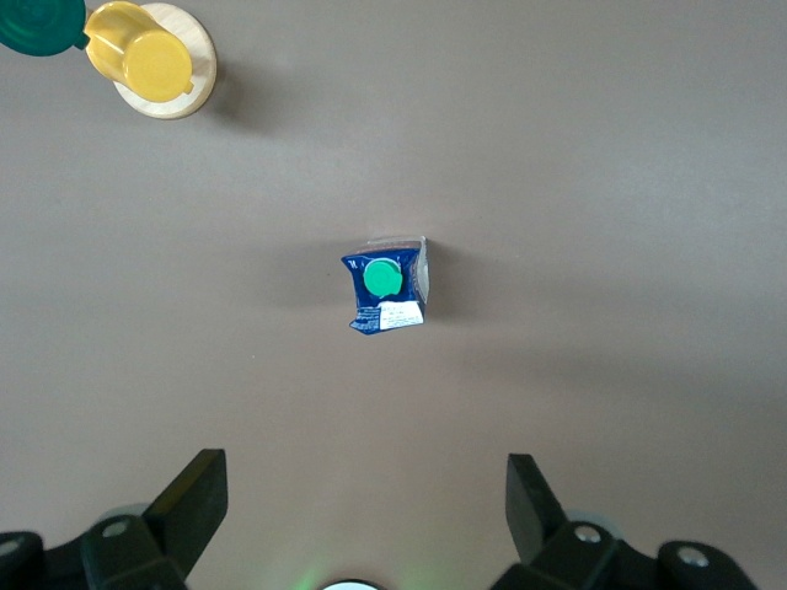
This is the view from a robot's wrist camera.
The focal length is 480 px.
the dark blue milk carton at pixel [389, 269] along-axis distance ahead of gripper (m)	0.248
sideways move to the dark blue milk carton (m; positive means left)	-0.003
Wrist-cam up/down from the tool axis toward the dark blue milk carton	up
